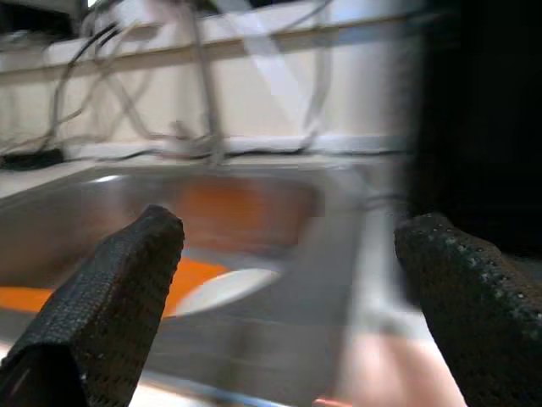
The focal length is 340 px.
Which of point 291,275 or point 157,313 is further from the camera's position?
point 291,275

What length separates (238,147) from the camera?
61.1cm

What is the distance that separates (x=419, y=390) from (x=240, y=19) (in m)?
0.515

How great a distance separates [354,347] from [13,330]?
188 mm

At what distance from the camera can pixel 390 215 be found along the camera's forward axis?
1.012ft

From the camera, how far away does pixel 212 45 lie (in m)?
0.564

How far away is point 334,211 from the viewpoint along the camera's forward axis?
33.4 centimetres

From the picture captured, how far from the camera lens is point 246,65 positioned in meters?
0.563

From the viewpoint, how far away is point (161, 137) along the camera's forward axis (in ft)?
2.239

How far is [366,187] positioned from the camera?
38.7cm

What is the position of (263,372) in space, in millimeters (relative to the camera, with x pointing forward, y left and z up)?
(150, 3, -77)

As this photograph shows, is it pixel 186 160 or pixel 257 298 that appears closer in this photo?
pixel 257 298

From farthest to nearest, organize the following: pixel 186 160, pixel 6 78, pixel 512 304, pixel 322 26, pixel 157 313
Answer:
pixel 6 78 > pixel 186 160 > pixel 322 26 > pixel 157 313 > pixel 512 304

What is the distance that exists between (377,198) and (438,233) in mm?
275

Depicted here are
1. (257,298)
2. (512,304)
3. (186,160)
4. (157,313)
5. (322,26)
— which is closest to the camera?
(512,304)

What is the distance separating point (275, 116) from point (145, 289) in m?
0.534

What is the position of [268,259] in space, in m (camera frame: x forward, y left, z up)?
(0.524, 0.004, -0.093)

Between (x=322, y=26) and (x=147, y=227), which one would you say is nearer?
(x=147, y=227)

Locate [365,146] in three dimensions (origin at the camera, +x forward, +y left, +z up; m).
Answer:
(0.536, -0.150, 0.084)

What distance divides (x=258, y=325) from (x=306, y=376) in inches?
1.61

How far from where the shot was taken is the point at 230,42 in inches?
21.73

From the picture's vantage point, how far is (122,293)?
0.217 feet

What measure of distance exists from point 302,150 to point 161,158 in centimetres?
28.3
